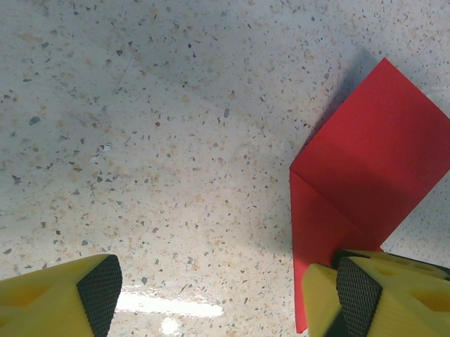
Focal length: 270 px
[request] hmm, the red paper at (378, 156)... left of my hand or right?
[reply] right
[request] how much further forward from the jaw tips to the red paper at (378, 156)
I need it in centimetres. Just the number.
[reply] 11.7
